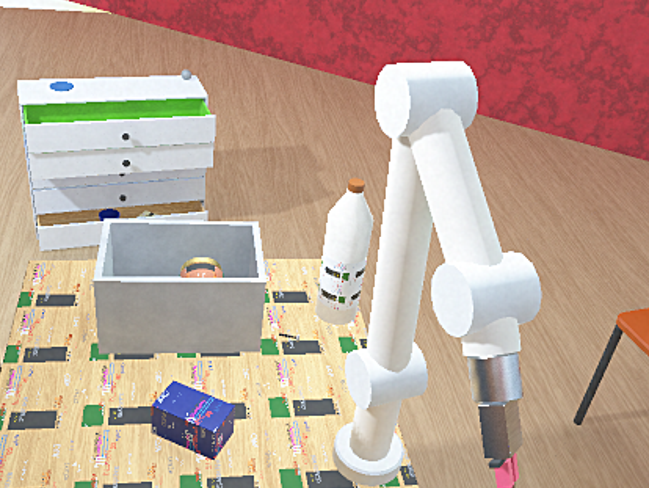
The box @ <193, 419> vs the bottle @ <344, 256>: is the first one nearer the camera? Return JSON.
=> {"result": true}
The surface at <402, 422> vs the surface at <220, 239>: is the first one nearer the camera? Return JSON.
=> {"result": false}
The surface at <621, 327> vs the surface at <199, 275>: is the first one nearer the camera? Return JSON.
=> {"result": false}
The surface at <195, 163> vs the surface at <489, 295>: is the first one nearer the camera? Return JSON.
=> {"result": false}
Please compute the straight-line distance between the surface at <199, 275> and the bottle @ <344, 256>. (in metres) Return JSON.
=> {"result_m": 0.28}
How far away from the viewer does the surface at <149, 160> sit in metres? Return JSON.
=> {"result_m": 2.83}
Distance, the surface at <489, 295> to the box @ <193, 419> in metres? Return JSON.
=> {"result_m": 0.57}
